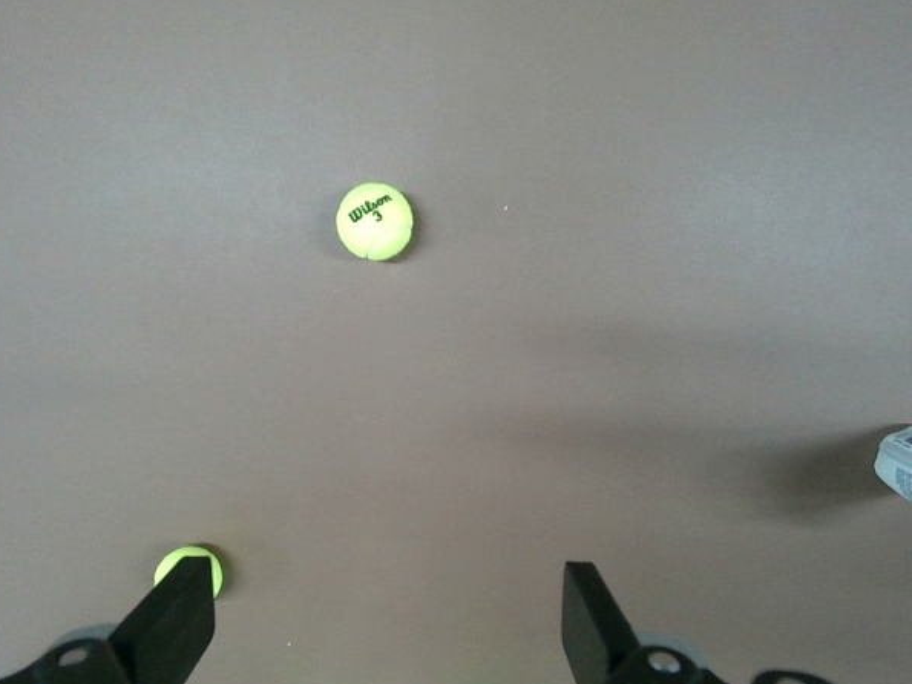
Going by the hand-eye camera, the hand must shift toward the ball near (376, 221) up.
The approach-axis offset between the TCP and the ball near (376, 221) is 365mm.
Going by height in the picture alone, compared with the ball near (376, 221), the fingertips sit lower.
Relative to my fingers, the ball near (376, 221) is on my left.
